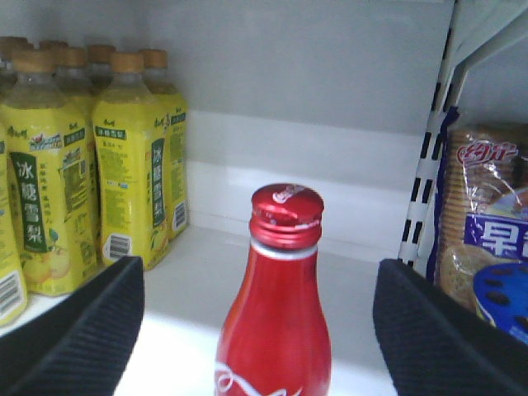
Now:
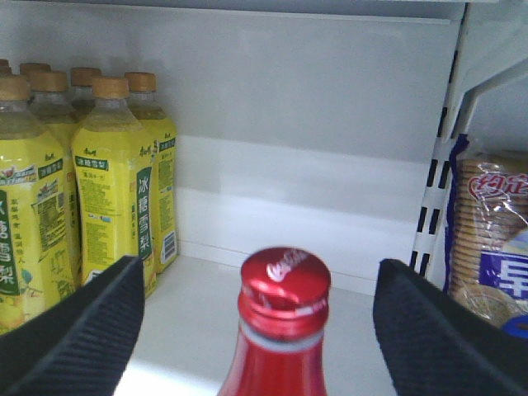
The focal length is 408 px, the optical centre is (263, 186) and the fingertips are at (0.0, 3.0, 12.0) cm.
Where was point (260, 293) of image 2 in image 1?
[267, 212]
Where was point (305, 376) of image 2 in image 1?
[303, 280]
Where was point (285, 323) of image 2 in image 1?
[286, 236]
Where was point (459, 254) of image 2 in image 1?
[448, 218]
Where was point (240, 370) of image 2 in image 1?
[251, 277]
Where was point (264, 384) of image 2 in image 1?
[270, 287]
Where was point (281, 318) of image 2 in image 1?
[284, 231]
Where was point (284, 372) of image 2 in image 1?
[286, 276]
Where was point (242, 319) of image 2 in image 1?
[253, 237]
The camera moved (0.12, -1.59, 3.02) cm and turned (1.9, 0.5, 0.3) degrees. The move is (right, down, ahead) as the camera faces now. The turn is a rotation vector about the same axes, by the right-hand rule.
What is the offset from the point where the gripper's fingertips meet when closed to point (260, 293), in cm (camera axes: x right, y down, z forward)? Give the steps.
Match in image 1: (267, 212)
Lens distortion: small
Corrected for the turn = (267, 212) rotated by (-1.9, -0.5, -0.3) degrees = (264, 226)
Disparity in y = 226 − 293 = -67 px
Pixels from centre = 226 − 186 = 40 px
Depth = (focal length × move down − pixels from centre × move ahead) ÷ disparity = (408 × (-1.59) − 40 × 3.02) ÷ (-67) = (-648.72 − 120.8) ÷ (-67) = -769.52 ÷ (-67) = 11.5 cm
Right of the camera = (x − centre x) × depth ÷ focal length = (260 − 263) × 11.5 ÷ 408 = -0.1 cm
Down from the camera = (y − centre y) × depth ÷ focal length = (293 − 186) × 11.5 ÷ 408 = 3.0 cm
Offset = (right, down, depth) − fingertips = (-0.1, 3.0, 11.5) − (0.0, 3.0, 12.0) = (-0.1, 0.0, -0.5) cm
Between the fingers? yes
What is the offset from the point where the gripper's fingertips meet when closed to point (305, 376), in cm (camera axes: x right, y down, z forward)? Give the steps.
Match in image 1: (303, 280)
Lens distortion: small
Corrected for the turn = (303, 280) rotated by (-1.9, -0.5, -0.3) degrees = (300, 294)
Disparity in y = 294 − 376 = -82 px
Pixels from centre = 294 − 186 = 108 px
Depth = (focal length × move down − pixels from centre × move ahead) ÷ disparity = (408 × (-1.59) − 108 × 3.02) ÷ (-82) = (-648.72 − 326.16) ÷ (-82) = -974.88 ÷ (-82) = 11.9 cm
Right of the camera = (x − centre x) × depth ÷ focal length = (305 − 263) × 11.9 ÷ 408 = 1.2 cm
Down from the camera = (y − centre y) × depth ÷ focal length = (376 − 186) × 11.9 ÷ 408 = 5.5 cm
Offset = (right, down, depth) − fingertips = (1.2, 5.5, 11.9) − (0.0, 3.0, 12.0) = (1.2, 2.5, -0.1) cm
Between the fingers? no
